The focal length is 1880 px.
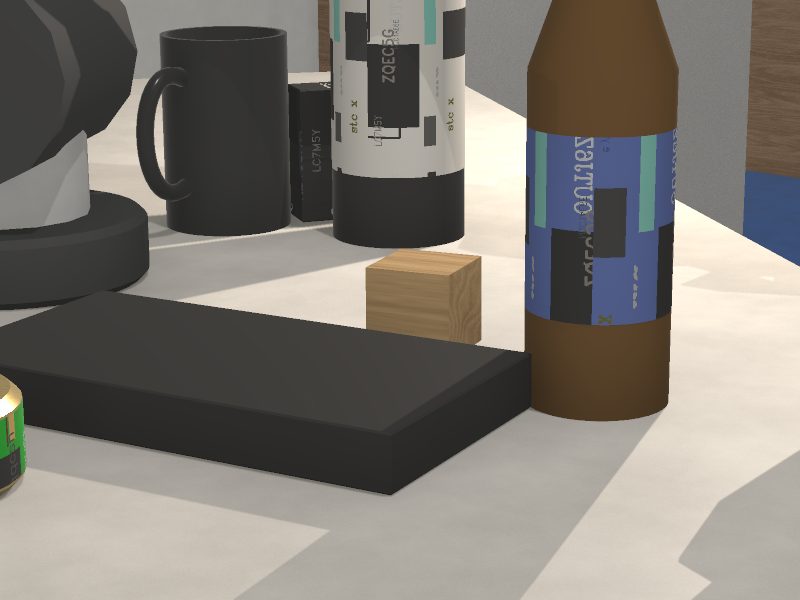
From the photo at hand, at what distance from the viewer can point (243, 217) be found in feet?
3.55

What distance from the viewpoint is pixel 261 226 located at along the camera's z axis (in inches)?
42.87

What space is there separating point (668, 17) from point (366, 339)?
2.12 m

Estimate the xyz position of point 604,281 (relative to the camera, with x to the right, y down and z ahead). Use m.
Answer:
(0.080, -0.007, 0.740)

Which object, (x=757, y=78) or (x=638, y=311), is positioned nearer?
(x=638, y=311)

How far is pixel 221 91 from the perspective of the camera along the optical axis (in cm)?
106.2

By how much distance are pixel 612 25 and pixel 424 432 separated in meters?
0.17

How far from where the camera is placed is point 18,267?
0.92m

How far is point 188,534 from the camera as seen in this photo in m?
0.64

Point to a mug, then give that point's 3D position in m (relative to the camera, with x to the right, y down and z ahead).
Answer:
[220,130], at (-0.102, -0.096, 1.068)

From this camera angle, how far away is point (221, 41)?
1.05 m

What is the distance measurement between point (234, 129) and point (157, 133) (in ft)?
1.21

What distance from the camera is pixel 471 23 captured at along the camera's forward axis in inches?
108.14

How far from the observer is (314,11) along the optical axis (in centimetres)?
584.3

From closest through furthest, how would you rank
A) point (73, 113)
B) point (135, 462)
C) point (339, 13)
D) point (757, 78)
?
point (135, 462), point (73, 113), point (339, 13), point (757, 78)

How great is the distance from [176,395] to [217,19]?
493.8 cm

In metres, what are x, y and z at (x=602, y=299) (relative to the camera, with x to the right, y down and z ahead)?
(0.080, 0.000, 0.742)

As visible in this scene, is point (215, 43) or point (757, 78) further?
point (757, 78)
